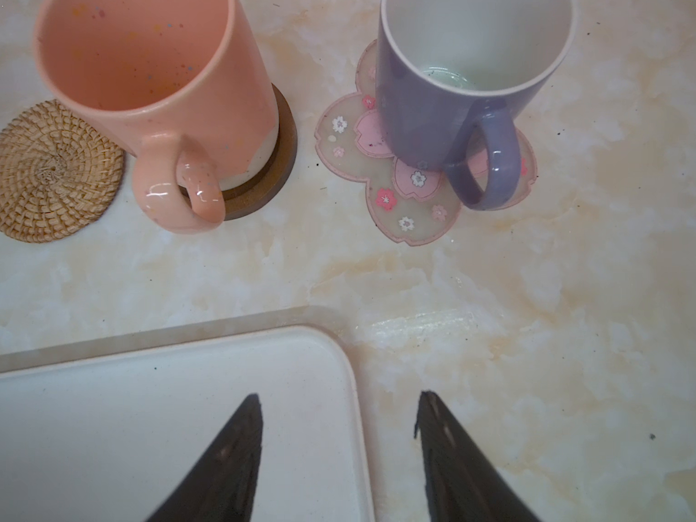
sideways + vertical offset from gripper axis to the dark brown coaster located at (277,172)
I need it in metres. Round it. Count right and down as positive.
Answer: -0.04, -0.03
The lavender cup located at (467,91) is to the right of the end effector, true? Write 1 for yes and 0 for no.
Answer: 1
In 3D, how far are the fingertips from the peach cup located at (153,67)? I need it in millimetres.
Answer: 211
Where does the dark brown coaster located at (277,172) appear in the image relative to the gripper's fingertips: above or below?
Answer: above
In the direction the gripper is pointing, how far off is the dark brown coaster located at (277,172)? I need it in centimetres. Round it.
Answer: 15
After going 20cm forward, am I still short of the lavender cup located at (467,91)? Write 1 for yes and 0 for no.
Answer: 0
